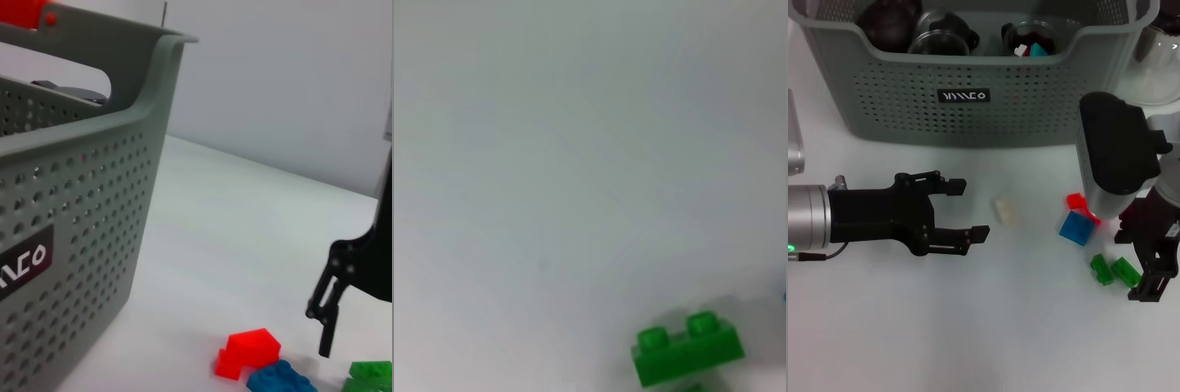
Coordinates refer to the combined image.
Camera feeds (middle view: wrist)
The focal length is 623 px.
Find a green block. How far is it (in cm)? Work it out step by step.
Position in the image: (688, 348)
Endpoints: (633, 363), (735, 329)
Size in pixels = √((735 − 633)² + (363 − 329)²) = 108 px
Actual size ≈ 3.0 cm
Depth = focal length × actual size ÷ size in pixels = 623 × 3.0 ÷ 108 = 17.3 cm
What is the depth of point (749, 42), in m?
0.199
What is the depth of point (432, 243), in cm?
20.2
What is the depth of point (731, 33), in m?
0.200
